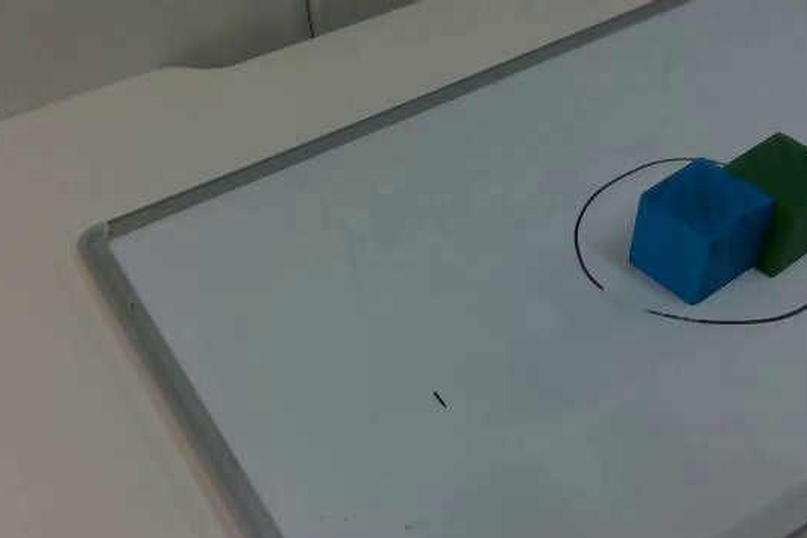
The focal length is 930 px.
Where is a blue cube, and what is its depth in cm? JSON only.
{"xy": [704, 220], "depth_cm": 48.6}
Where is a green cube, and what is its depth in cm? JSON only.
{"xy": [806, 182], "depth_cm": 50.3}
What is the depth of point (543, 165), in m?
0.61
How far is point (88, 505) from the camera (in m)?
0.46
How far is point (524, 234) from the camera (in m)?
0.57
